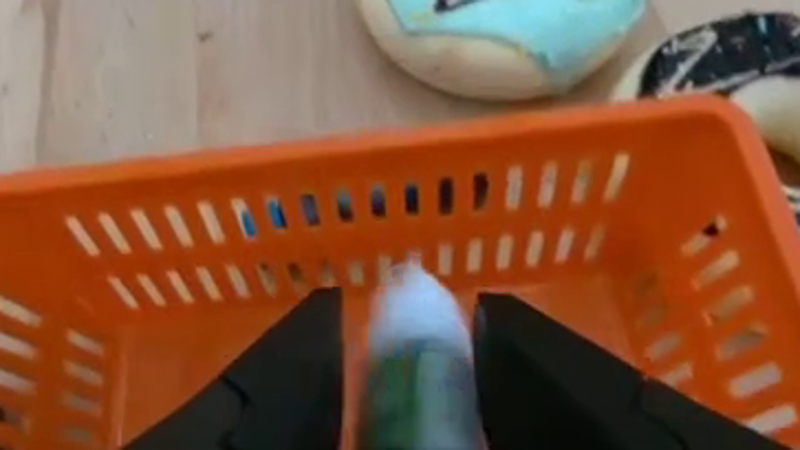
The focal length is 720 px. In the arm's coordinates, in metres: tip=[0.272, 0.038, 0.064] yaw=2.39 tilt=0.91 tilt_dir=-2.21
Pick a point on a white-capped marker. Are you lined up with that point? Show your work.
White-capped marker: pixel (419, 400)
Going straight down, the gripper lands at: (407, 318)
Gap right in the image ~ 0.002 m
Gap up in the image ~ -0.015 m
Image right, in the arm's axes = (cos(yaw), sin(yaw)) = (cos(2.39), sin(2.39)) = (-0.731, 0.683)
Image up, in the arm's axes = (-sin(yaw), cos(yaw)) = (-0.683, -0.731)
Move = gap right * image right + gap up * image up = 0.002 * (-0.731, 0.683) + (-0.015) * (-0.683, -0.731) = (0.009, 0.012) m
Goal = tip + move = (0.272, 0.038) + (0.009, 0.012) = (0.281, 0.050) m
Length of the move = sqrt(0.009**2 + 0.012**2) = 0.015 m
Lined up (within 0.02 m)? 0.015 < 0.02, so yes
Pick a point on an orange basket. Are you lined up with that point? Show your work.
Orange basket: pixel (181, 237)
Going straight down, the gripper lands at: (407, 318)
Gap right in the image ~ -0.046 m
Gap up in the image ~ 0.029 m
Image right, in the arm's axes = (cos(yaw), sin(yaw)) = (cos(2.39), sin(2.39)) = (-0.731, 0.683)
Image up, in the arm's axes = (-sin(yaw), cos(yaw)) = (-0.683, -0.731)
Move = gap right * image right + gap up * image up = -0.046 * (-0.731, 0.683) + 0.029 * (-0.683, -0.731) = (0.014, -0.053) m
Goal = tip + move = (0.272, 0.038) + (0.014, -0.053) = (0.286, -0.015) m
Length of the move = sqrt(0.014**2 + (-0.053)**2) = 0.055 m
Lined up (within 0.02 m)? 0.055 >= 0.02, so no
